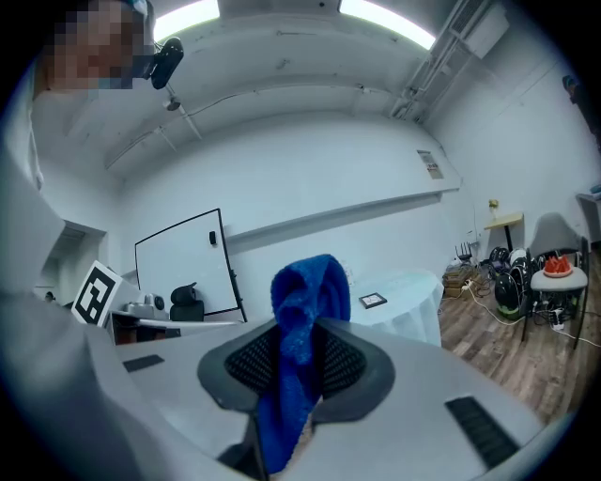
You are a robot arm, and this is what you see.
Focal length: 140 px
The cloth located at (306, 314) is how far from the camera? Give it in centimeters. It's 8.0 centimeters away.
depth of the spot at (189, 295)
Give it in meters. That's 0.818 meters.
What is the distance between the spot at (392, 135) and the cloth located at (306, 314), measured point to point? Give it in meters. Best guess: 2.770 meters.
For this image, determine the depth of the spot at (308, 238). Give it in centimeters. The spot at (308, 238) sits about 145.1 centimeters away.
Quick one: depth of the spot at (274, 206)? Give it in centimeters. Estimated at 132.6 centimeters.
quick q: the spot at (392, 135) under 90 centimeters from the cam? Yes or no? no
